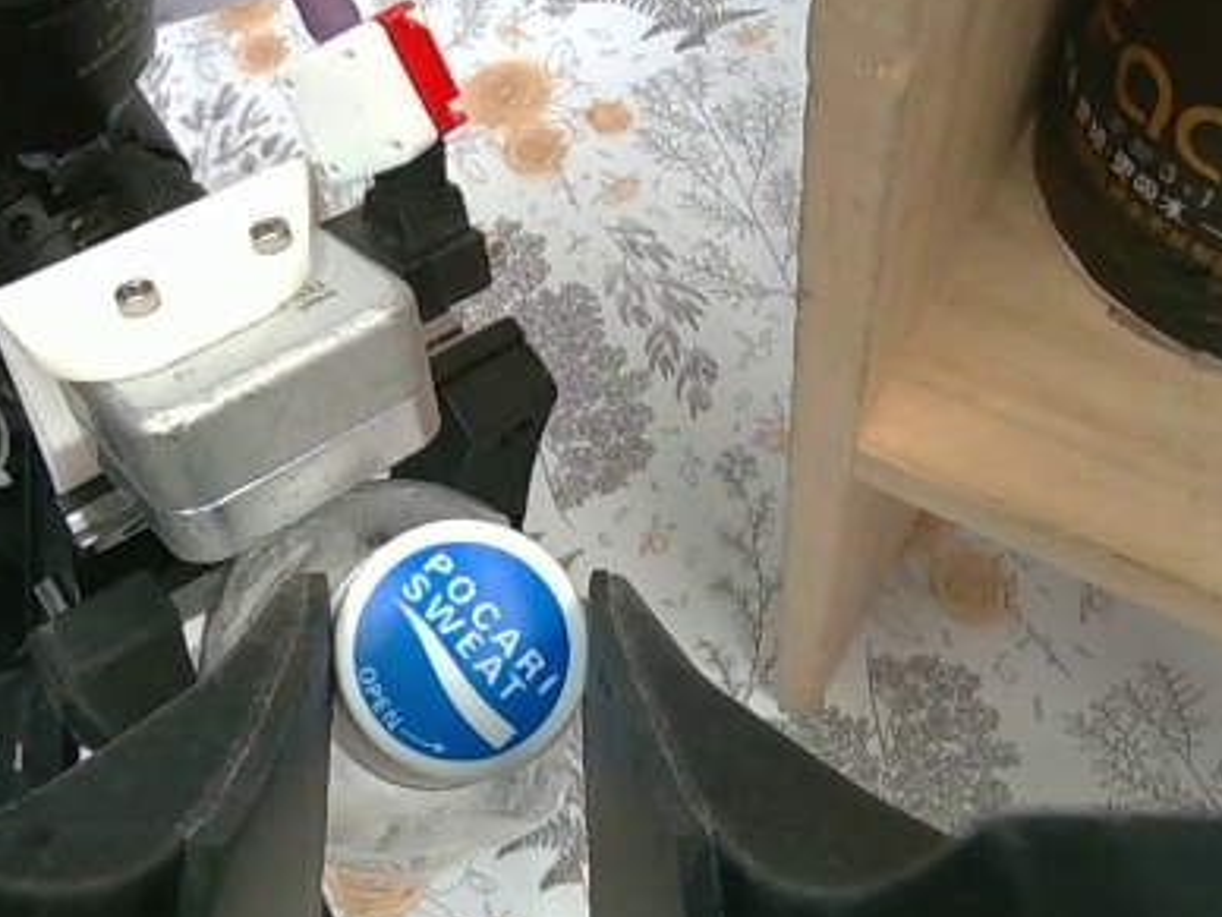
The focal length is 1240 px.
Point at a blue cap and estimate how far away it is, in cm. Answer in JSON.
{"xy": [458, 619], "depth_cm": 13.4}
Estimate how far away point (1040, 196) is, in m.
0.267
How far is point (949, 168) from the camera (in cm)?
21.5
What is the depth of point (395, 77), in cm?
16.3
